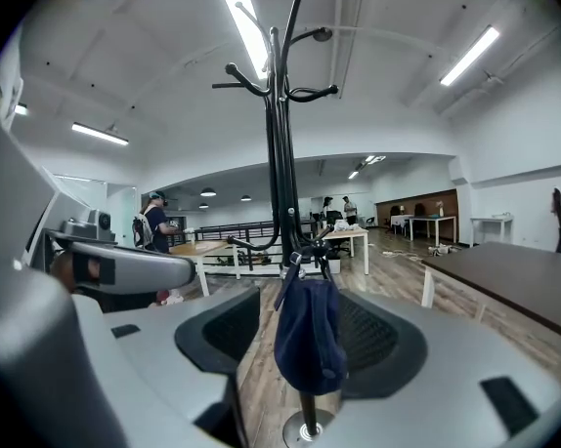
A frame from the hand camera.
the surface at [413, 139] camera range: 1.95 meters
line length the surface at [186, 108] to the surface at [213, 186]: 2.51 meters
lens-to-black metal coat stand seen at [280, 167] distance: 0.27 meters
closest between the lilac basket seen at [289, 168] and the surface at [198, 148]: Not visible
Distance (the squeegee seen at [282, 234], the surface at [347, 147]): No squeegee in this image
